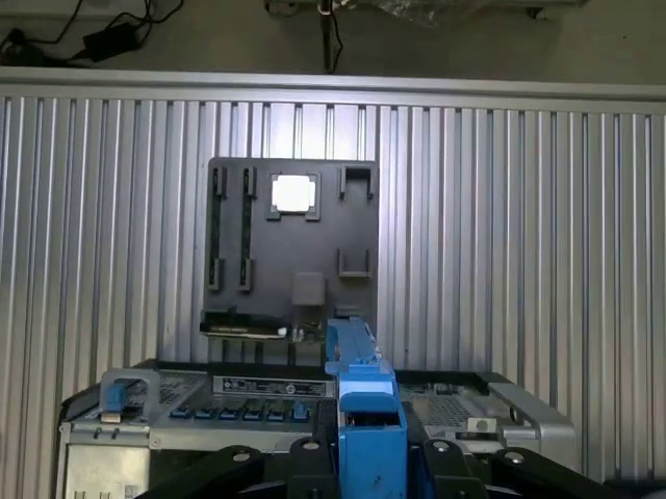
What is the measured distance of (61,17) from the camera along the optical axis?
1.342 metres

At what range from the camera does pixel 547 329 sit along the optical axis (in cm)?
49.2

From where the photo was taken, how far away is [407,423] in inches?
4.54

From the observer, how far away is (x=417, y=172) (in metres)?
0.500

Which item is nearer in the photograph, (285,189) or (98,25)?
(285,189)

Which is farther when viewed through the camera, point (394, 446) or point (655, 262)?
point (655, 262)

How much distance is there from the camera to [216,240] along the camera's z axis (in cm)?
48.0

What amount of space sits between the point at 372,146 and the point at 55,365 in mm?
465

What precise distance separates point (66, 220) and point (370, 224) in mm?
371

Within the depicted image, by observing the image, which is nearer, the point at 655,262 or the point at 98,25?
the point at 655,262

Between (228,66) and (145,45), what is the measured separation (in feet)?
0.932

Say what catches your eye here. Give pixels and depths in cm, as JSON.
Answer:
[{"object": "tray", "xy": [313, 238], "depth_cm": 48.8}]

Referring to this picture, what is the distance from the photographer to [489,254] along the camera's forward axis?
499 mm

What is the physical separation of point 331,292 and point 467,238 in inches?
6.99

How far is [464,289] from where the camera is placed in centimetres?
49.3

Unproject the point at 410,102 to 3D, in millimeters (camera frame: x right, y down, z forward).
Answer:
(97, -188, 505)

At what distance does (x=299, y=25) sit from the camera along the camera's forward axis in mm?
1353

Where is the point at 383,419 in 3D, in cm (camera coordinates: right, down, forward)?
(1.4, 4.6, 11.2)
